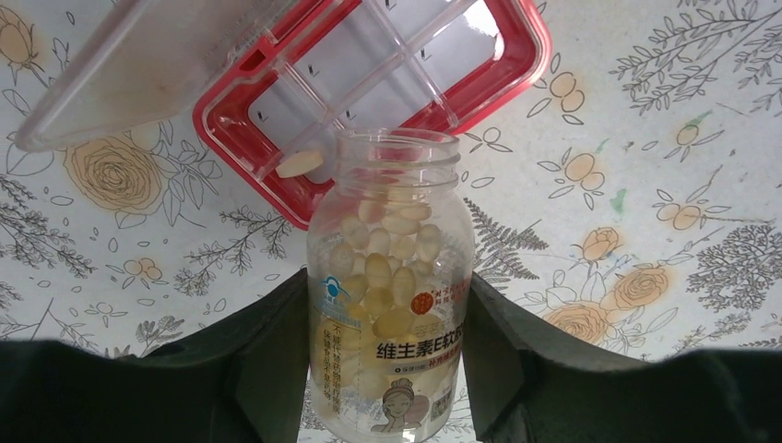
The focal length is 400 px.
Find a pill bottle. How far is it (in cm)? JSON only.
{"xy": [389, 237], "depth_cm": 9.7}
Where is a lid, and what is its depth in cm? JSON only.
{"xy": [164, 45], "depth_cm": 14.1}
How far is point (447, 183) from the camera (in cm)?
10.1
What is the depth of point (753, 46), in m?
0.14
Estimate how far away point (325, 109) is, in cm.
14.9
